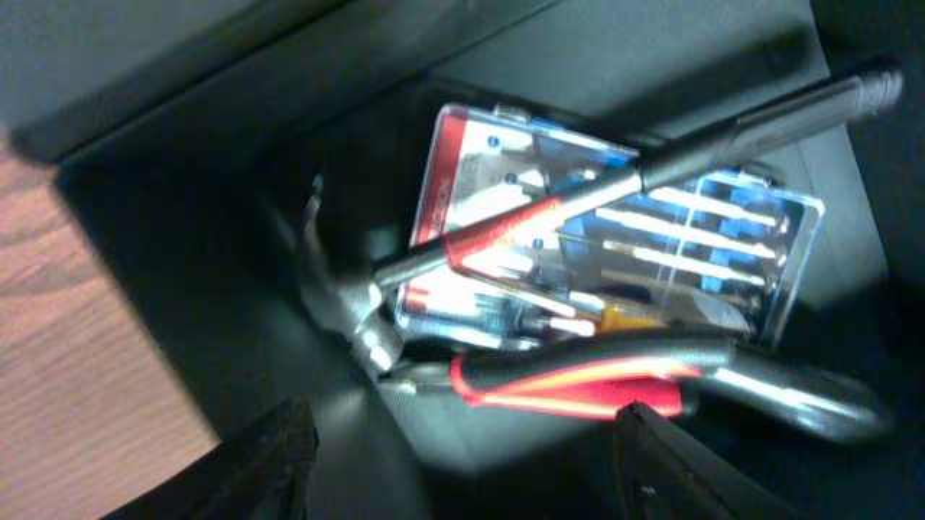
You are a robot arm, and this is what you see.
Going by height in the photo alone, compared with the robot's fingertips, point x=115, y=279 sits higher.
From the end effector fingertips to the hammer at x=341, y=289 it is 2.7in.
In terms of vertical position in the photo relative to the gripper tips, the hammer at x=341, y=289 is further up.
